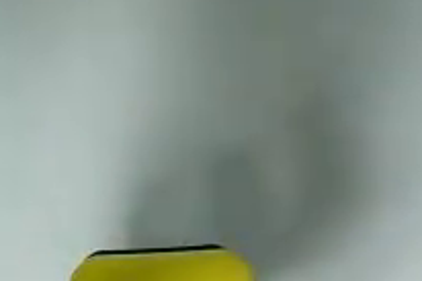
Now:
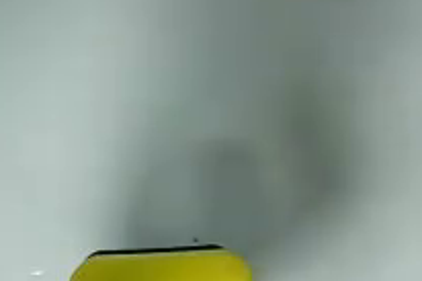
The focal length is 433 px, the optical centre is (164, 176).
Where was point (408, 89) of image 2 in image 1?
[416, 96]
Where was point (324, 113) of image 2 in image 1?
[331, 119]
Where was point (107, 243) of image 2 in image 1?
[109, 244]
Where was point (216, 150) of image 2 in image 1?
[221, 155]
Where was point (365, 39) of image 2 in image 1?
[373, 46]
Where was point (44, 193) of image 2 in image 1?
[48, 195]
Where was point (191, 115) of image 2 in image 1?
[197, 120]
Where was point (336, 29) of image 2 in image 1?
[344, 35]
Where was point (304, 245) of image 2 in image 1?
[308, 251]
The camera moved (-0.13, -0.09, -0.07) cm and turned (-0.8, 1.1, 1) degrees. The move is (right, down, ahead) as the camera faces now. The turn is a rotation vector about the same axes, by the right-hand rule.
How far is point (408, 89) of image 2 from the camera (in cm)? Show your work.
Match in image 1: (416, 96)
Lens distortion: too large to triangulate
Estimated depth ≈ 17.7 cm
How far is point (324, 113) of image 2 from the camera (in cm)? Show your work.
Match in image 1: (331, 119)
Lens distortion: too large to triangulate
Estimated depth ≈ 17.5 cm
